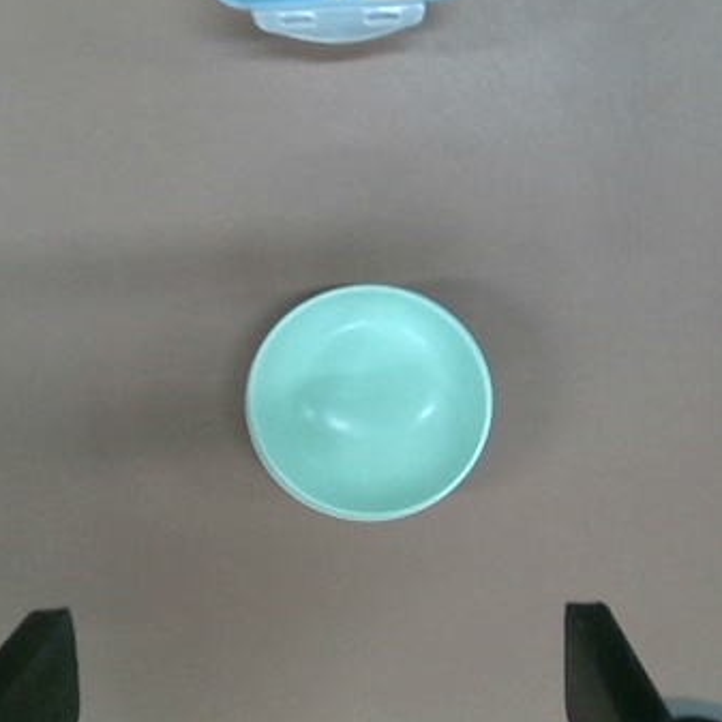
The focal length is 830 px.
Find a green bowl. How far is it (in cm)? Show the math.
Position in the image: (367, 384)
Opposite edges: (247, 402), (491, 402)
Size in pixels = 491 - 247 = 244 px
Physical size ~ 13.5 cm
Distance = focal length * physical size / size in pixels = 830 * 13.5 / 244 = 45.9 cm
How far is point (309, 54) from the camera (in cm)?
46.4
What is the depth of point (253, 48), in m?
0.464
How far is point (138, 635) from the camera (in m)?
0.542
